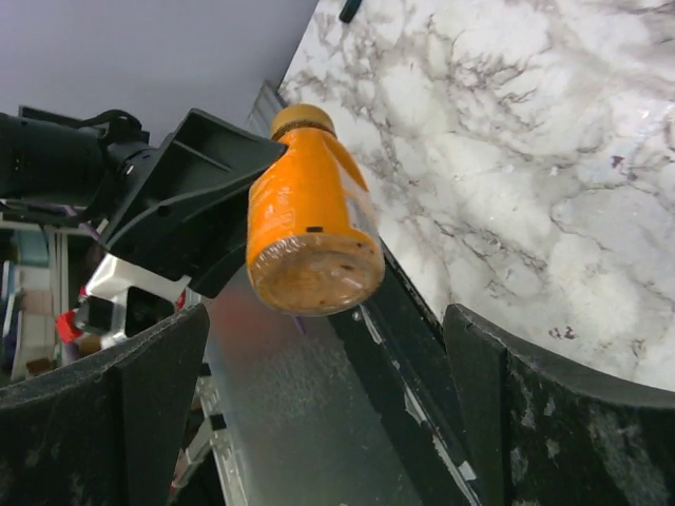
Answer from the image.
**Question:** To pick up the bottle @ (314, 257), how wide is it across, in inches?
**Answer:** Just about 2.3 in.

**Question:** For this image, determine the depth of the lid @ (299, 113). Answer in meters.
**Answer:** Depth: 0.236 m.

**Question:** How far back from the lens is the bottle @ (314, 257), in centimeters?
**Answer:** The depth is 17.3 cm.

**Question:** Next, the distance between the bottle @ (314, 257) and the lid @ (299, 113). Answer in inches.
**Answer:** It comes to 4.1 in.

